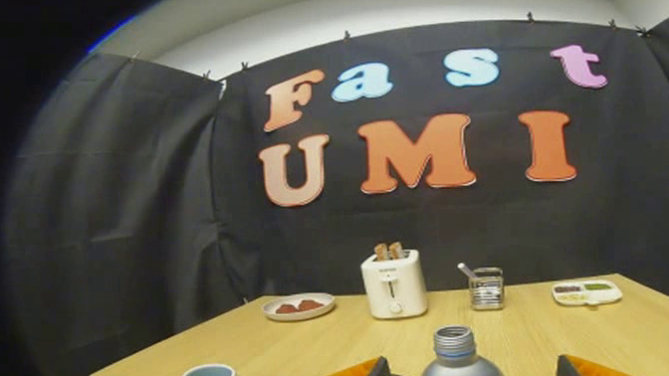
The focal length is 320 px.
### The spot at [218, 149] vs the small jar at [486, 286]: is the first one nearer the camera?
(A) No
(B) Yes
(A)

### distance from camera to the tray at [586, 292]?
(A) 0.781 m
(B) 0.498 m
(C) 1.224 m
(B)

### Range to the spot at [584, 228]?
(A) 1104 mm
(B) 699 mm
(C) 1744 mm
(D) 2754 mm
(B)

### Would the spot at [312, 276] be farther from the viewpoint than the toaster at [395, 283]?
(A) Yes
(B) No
(A)

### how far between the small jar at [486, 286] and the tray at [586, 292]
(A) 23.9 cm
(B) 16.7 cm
(A)

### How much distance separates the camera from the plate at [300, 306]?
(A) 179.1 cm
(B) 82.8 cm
(B)

